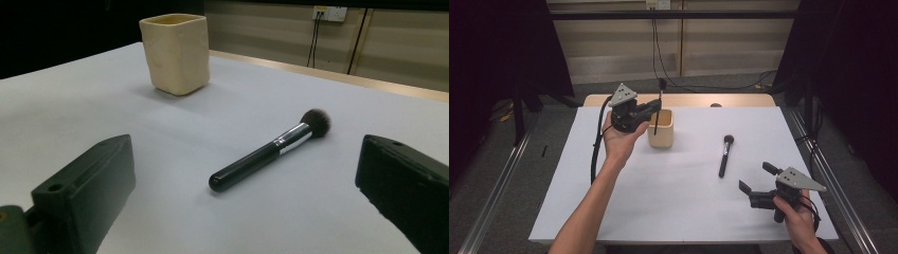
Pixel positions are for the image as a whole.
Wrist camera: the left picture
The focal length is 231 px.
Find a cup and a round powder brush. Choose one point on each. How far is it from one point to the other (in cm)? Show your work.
Cup: at (176, 54), depth ≈ 32.5 cm
Round powder brush: at (270, 151), depth ≈ 23.1 cm
Gap across the image ≈ 17.1 cm
Depth gap = 32.5 - 23.1 = 9.4 cm
Total distance = √(gap across the image² + depth gap²) = √(17.1² + 9.4²) = 19.5 cm
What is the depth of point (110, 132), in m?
0.29
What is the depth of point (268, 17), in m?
1.46
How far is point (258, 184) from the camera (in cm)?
21.4
